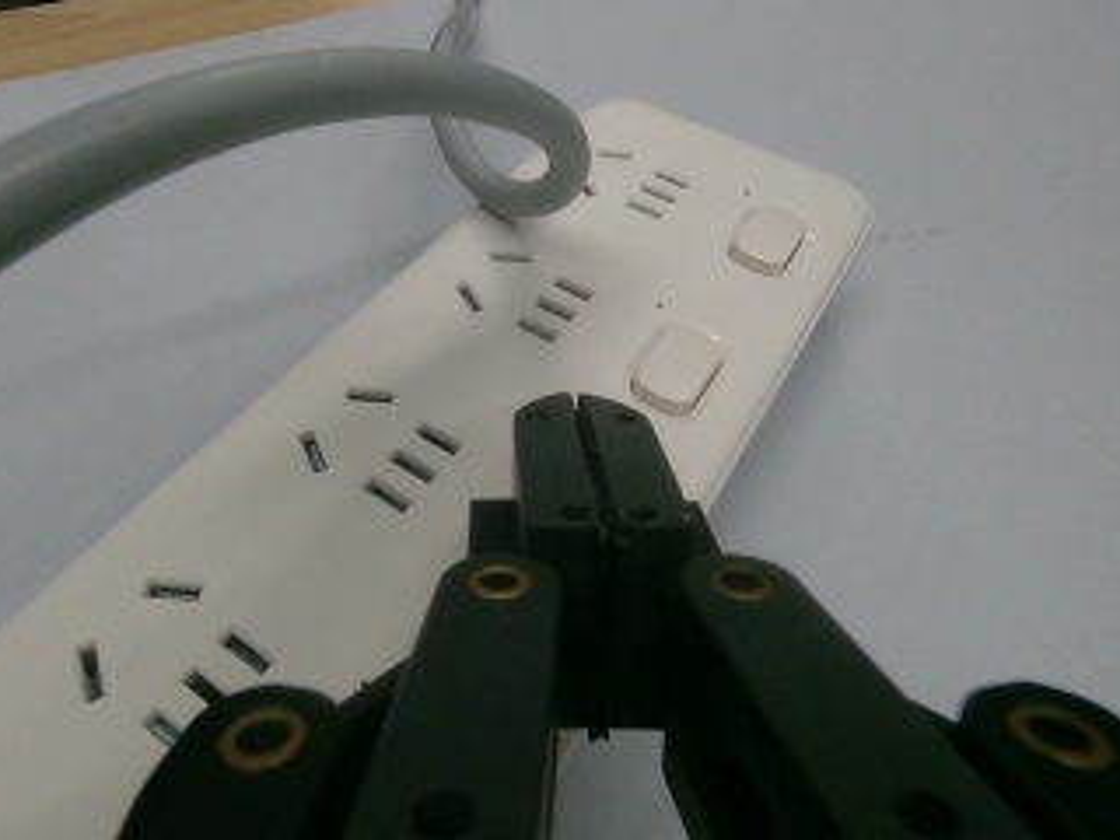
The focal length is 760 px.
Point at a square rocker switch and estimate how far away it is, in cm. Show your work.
Location: (673, 369)
Edges: (649, 350), (705, 387)
Size in pixels = √((705 − 649)² + (387 − 350)²) = 67 px
Actual size ≈ 1.1 cm
Depth = focal length × actual size ÷ size in pixels = 760 × 1.1 ÷ 67 = 12.5 cm
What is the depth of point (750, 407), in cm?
12.8
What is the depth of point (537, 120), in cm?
10.3
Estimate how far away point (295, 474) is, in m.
0.116
